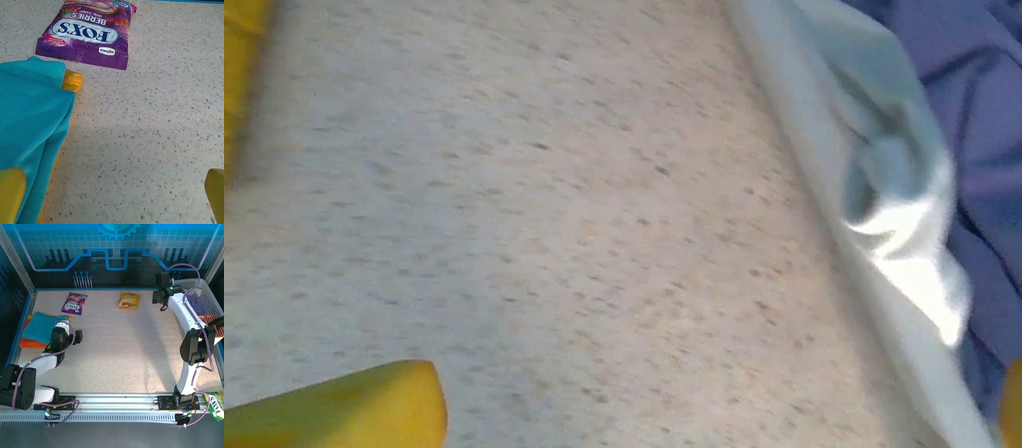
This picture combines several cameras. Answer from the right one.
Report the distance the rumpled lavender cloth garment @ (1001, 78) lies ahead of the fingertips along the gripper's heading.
Roughly 7 inches ahead of the tips.
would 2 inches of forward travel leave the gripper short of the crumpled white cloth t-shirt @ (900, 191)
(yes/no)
yes
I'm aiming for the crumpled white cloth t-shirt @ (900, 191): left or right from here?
Right, as far as I can tell.
